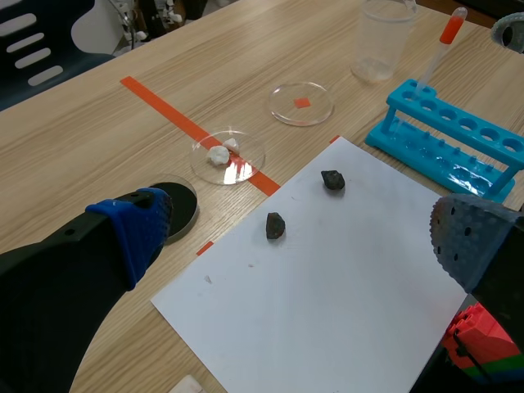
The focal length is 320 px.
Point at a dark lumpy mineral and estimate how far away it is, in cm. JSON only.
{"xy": [275, 224], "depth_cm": 32.2}
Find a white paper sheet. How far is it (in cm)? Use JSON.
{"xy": [345, 306], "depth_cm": 29.0}
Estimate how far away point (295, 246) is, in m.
0.325
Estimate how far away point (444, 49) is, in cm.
30.9
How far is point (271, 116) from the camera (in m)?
0.441
